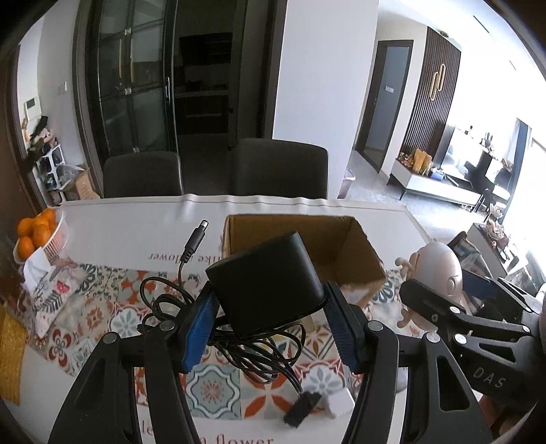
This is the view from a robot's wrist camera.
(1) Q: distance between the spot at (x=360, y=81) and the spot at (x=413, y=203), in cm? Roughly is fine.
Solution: 183 centimetres
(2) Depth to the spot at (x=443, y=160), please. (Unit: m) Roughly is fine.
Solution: 2.17 metres
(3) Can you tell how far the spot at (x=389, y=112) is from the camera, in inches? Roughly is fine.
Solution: 110 inches
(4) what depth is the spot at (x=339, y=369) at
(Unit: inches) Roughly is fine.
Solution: 12 inches
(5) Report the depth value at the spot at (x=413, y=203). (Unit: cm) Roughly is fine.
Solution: 224 centimetres
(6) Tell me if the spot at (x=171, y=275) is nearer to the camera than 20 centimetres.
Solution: no
